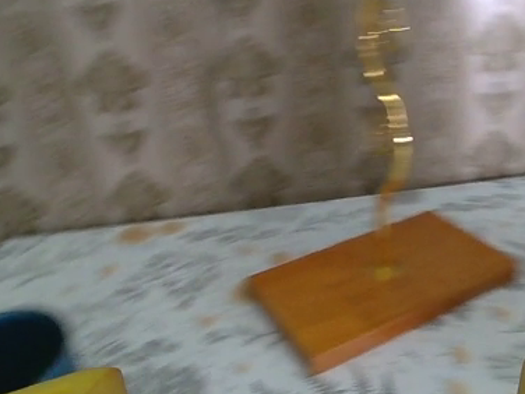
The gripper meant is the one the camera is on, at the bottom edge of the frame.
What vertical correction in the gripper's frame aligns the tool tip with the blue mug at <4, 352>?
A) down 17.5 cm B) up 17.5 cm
A
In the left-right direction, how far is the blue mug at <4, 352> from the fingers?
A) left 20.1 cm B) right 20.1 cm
A
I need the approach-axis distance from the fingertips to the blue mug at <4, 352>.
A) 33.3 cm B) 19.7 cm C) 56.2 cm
B
